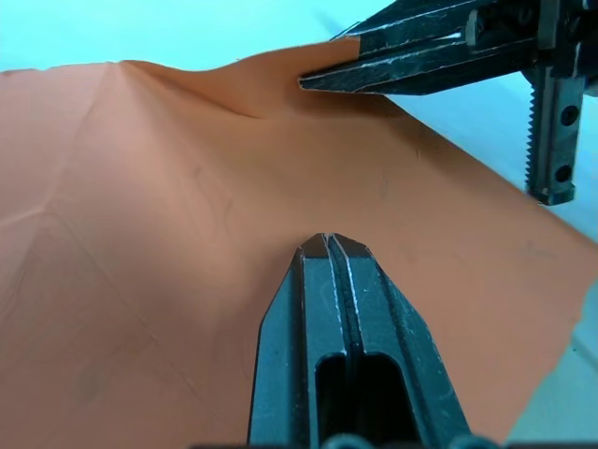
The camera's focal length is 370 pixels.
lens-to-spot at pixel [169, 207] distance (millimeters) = 99
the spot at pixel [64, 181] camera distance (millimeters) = 93
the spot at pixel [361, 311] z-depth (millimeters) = 65
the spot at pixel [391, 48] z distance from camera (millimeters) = 108
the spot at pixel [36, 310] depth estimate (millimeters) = 79
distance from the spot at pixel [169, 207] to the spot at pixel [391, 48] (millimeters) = 78
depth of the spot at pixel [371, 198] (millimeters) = 121
